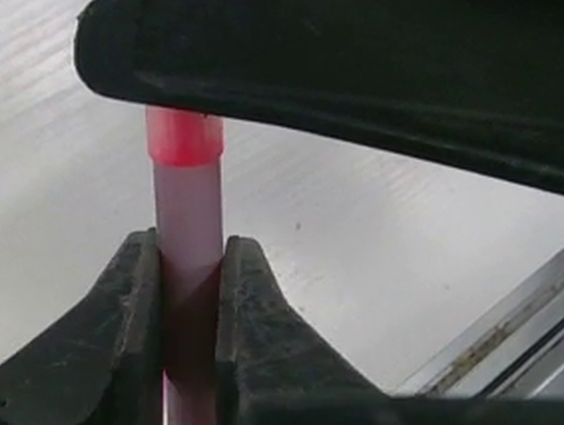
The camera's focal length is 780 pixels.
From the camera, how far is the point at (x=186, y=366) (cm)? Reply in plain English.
The point at (x=186, y=366) appears at a camera distance of 12.8cm.
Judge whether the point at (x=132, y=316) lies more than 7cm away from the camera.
yes
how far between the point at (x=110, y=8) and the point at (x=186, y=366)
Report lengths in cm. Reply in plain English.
Going straight from the point at (x=110, y=8) to the point at (x=186, y=366) covers 5.8cm.
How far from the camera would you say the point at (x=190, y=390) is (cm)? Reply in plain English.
The point at (x=190, y=390) lies at roughly 12.9cm from the camera.
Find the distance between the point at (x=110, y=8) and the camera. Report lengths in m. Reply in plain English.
Measured from the camera, the point at (x=110, y=8) is 0.102m away.
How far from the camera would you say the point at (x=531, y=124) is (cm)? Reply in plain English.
In camera coordinates, the point at (x=531, y=124) has a depth of 10.3cm.
